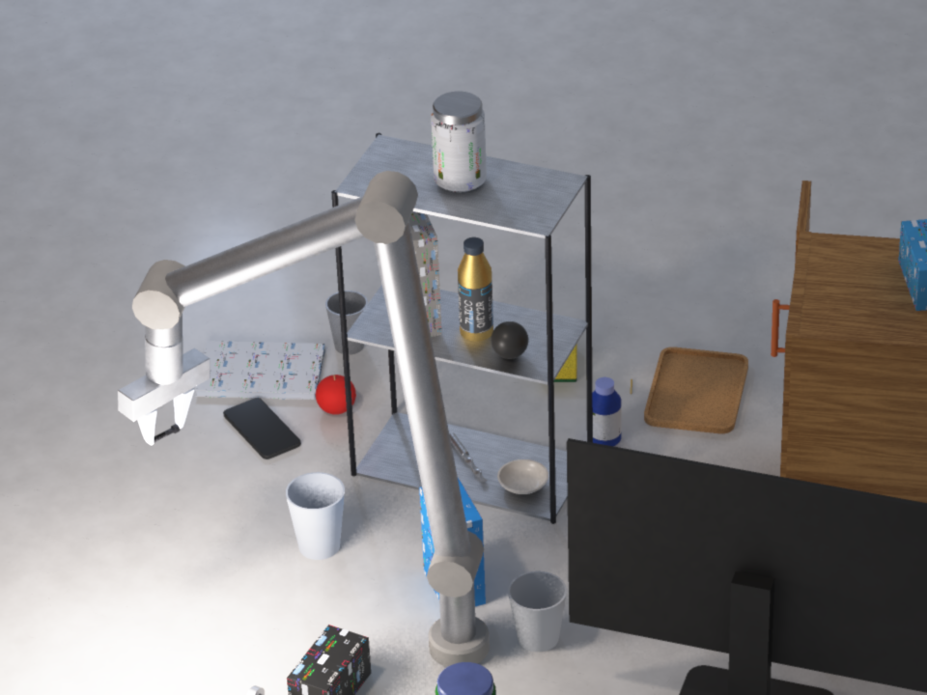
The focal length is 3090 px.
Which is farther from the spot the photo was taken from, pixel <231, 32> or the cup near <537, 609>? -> Pixel <231, 32>
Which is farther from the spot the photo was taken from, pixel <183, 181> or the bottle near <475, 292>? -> Pixel <183, 181>
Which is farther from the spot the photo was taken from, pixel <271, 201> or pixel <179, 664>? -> Pixel <271, 201>
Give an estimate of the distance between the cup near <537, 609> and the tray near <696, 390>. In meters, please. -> ~0.68 m
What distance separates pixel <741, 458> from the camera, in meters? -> ~4.87 m
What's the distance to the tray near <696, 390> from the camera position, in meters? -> ~5.01 m
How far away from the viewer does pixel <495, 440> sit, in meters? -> ~4.92 m
